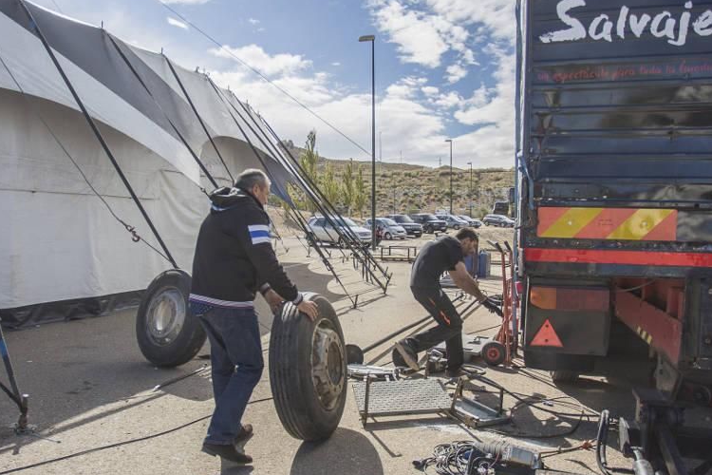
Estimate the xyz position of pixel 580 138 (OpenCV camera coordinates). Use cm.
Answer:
(129, -57, 330)

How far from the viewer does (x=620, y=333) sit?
5.73m

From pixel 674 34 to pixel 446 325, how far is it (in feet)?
11.6

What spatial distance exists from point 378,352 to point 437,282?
1398 mm

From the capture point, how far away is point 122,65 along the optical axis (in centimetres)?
1003

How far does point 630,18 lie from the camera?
3.20 metres

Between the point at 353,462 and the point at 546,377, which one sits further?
the point at 546,377

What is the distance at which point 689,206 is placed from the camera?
3.07m

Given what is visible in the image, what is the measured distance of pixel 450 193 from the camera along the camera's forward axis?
218ft

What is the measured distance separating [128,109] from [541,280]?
759 cm

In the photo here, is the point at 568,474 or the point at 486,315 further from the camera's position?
the point at 486,315

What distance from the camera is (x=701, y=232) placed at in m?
3.05

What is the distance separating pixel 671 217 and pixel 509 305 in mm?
3317

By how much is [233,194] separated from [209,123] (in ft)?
28.3

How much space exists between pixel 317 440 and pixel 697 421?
3.20 meters

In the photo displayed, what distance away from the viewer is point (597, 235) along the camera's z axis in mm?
3223

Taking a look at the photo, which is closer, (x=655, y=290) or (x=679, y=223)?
(x=679, y=223)

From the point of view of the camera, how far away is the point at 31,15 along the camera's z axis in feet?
28.0

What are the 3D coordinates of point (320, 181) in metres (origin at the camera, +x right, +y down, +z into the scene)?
(-1.99, -3.03, 31.54)

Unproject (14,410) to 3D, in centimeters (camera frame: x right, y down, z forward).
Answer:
(-288, 147, 472)

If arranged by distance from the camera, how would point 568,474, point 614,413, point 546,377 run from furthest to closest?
point 546,377, point 614,413, point 568,474

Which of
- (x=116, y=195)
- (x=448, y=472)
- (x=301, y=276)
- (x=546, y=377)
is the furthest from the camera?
(x=301, y=276)

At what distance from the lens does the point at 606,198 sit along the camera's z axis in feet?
10.6
